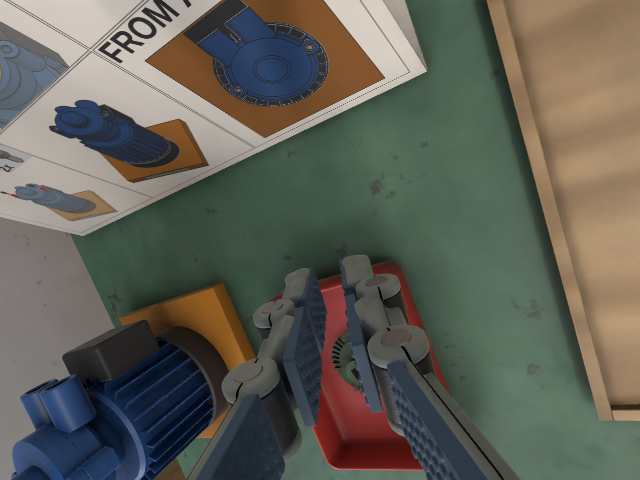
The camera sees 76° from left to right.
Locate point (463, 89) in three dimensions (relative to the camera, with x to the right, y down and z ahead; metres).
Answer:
(0.092, -0.096, 0.259)

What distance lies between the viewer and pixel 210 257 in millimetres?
400

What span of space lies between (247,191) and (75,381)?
0.660ft

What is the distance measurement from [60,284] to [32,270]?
63mm

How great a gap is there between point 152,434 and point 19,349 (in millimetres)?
684

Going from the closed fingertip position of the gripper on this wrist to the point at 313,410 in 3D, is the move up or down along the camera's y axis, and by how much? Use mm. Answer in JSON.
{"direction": "down", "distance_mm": 24}

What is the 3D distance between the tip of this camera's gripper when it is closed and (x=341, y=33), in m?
0.154

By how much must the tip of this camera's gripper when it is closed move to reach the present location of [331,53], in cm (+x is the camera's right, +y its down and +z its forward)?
(0.1, -13.7, 7.2)

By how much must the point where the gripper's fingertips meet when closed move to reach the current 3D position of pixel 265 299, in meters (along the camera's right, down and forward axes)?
(-0.057, 0.029, 0.214)

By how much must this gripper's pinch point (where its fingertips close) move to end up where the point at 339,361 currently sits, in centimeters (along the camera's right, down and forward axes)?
(1.1, 7.8, 18.5)

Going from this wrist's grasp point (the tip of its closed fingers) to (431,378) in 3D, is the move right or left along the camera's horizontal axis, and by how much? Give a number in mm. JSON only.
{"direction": "right", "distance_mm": 22}

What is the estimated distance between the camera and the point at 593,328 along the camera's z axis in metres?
0.252

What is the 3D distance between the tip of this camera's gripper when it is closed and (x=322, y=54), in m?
0.155

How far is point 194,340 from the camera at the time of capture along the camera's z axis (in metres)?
0.400

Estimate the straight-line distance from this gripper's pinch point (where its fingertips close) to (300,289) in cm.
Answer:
1.7

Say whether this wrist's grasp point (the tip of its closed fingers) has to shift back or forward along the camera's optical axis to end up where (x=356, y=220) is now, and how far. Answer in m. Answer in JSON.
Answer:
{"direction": "forward", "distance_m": 0.150}

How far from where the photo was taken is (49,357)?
2.837ft

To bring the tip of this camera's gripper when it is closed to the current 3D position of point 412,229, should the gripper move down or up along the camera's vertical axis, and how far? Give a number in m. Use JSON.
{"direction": "up", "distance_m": 0.035}

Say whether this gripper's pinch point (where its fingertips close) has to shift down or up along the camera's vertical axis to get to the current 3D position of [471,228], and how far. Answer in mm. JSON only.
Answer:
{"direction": "up", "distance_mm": 35}

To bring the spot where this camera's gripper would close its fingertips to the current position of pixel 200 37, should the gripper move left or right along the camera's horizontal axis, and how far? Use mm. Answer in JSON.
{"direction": "left", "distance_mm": 71}
